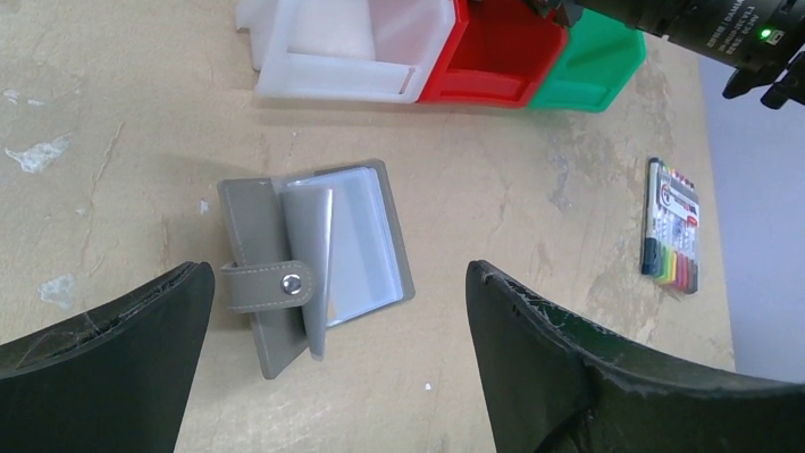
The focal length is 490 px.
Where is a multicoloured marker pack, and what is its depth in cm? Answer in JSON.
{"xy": [671, 253], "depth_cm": 55.6}
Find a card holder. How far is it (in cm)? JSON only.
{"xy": [317, 273], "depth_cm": 25.2}
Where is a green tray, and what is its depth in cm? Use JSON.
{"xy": [604, 55], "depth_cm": 46.0}
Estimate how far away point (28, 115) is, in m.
0.247
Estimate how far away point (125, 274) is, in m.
0.262
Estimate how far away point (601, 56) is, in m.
0.462
